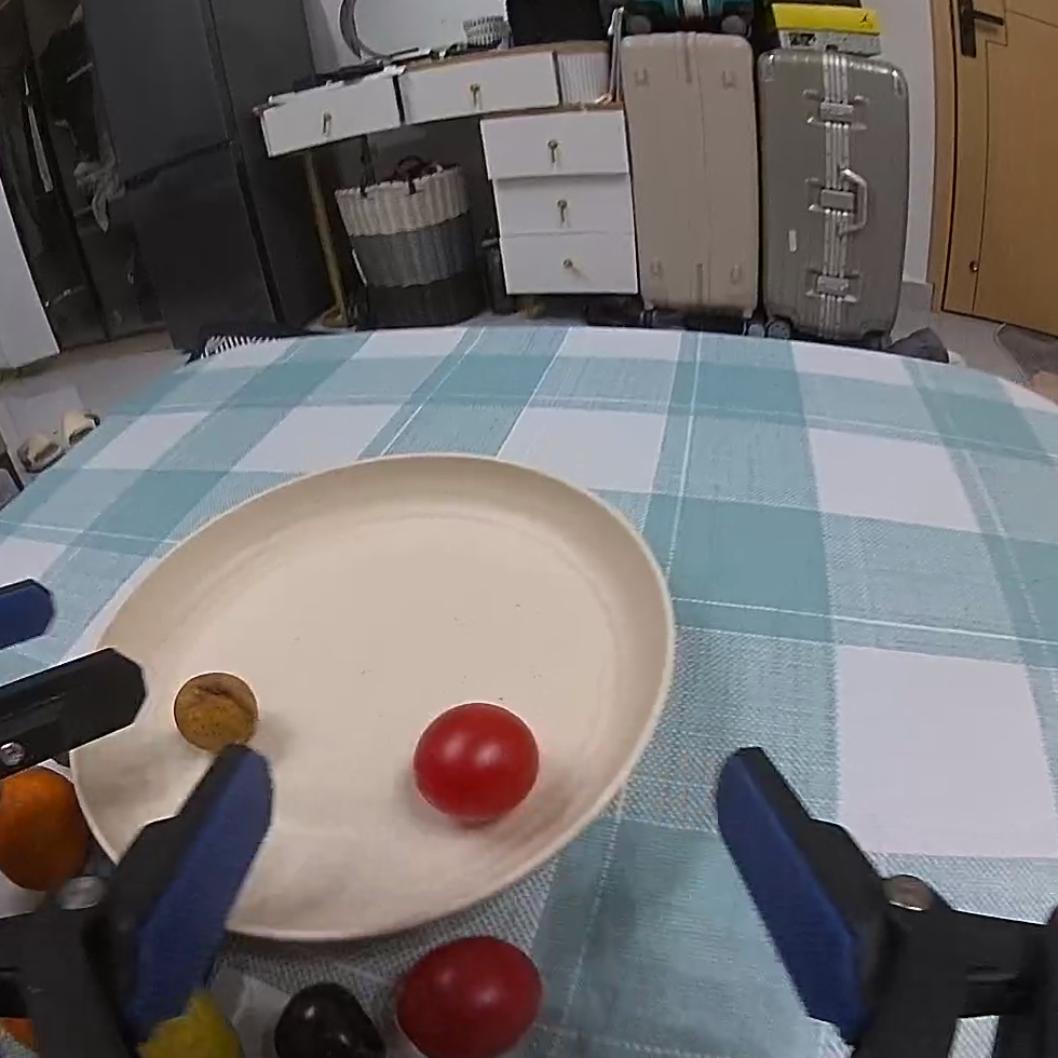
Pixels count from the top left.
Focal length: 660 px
Which of the red tomato at pixel (474, 762) or the dark plum sits with a smaller gap to the image's upper border? the red tomato
Seen from the camera, does reaching the small brown fruit at pixel (214, 709) from its left put the hand between the red tomato at pixel (474, 762) and the small brown fruit at pixel (214, 709)? no
If a laser dot intended for the small brown fruit at pixel (214, 709) fell on the red tomato at pixel (474, 762), would the dot be off to the left or right of where it should be? right
If the image were displayed upside down on a monitor, which of the dark plum or the small brown fruit at pixel (214, 709) would a viewer see further down the screen? the small brown fruit
